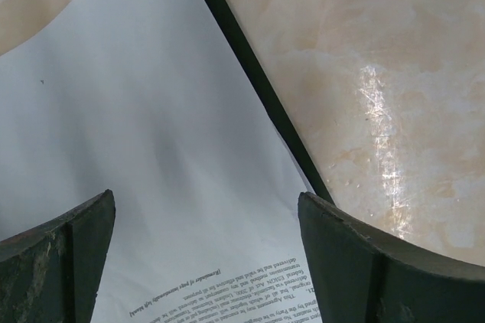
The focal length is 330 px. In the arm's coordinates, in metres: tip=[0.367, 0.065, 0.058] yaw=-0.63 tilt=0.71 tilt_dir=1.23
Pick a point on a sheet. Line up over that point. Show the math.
Sheet: pixel (115, 106)
Where the gripper would land: (224, 175)
Error right in the image ≈ -0.064 m
Error up in the image ≈ 0.037 m
Image right, in the arm's axes = (cos(yaw), sin(yaw)) = (cos(-0.63), sin(-0.63)) = (0.808, -0.589)
Image up, in the arm's axes = (-sin(yaw), cos(yaw)) = (0.589, 0.808)
Move = error right · image right + error up · image up = -0.064 · (0.808, -0.589) + 0.037 · (0.589, 0.808) = (-0.030, 0.068) m
Target = tip + move = (0.367, 0.065) + (-0.030, 0.068) = (0.337, 0.133) m
Length of the move = √((-0.030)² + 0.068²) = 0.074 m
Already lined up (within 0.02 m)? 0.074 ≥ 0.02, so no
